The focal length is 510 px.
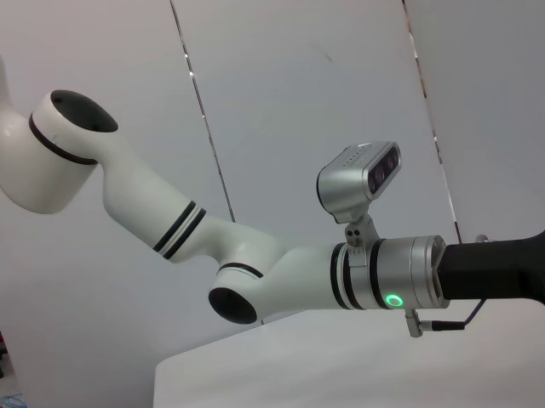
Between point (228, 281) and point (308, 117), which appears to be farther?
point (308, 117)

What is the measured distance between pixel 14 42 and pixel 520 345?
82.3 cm

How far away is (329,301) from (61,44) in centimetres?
62.1

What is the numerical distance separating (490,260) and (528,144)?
16.17 inches

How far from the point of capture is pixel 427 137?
3.149ft

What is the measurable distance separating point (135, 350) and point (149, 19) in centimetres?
55.0

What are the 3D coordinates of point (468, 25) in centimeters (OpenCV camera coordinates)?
(29.2, -27.6, 79.8)

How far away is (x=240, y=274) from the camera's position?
0.51 m

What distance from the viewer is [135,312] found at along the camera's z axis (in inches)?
34.24

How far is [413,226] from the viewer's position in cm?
96.3

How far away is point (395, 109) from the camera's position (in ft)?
3.10

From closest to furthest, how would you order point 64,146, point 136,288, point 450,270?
point 450,270
point 64,146
point 136,288

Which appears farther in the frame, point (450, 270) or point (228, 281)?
point (228, 281)

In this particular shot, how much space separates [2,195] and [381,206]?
0.64 metres

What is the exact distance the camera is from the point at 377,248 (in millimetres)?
452

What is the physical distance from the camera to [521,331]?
0.61 m

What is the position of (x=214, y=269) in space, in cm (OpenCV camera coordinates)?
(-11.1, 11.0, 89.1)

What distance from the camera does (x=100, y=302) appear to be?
2.814 feet

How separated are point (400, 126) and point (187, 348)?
21.64 inches

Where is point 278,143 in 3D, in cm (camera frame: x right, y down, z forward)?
(0.0, -10.9, 90.3)

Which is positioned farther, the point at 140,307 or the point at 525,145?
the point at 140,307

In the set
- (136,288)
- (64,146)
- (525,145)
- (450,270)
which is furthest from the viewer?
(136,288)

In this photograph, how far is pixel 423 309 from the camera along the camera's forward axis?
76.8cm
